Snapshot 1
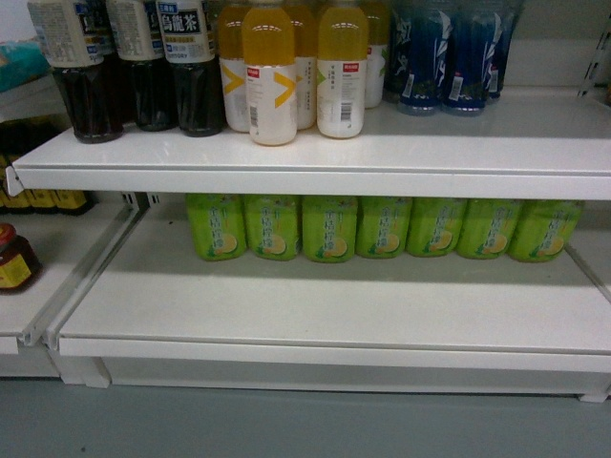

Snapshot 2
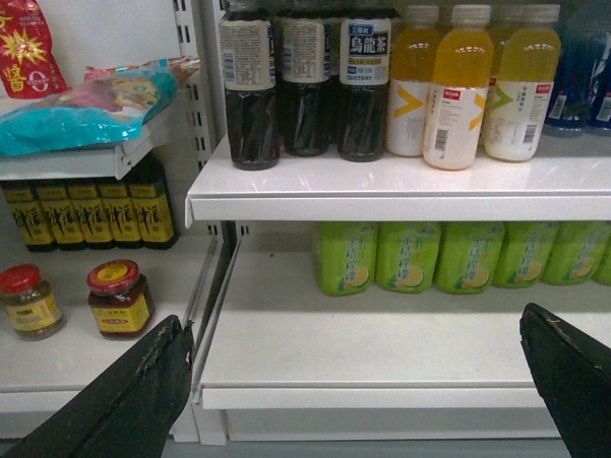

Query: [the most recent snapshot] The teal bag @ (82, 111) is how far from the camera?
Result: 17.2 inches
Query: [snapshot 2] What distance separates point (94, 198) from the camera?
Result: 31.1 inches
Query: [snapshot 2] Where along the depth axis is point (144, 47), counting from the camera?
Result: 28.3 inches
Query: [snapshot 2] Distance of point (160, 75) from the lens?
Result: 24.2 inches
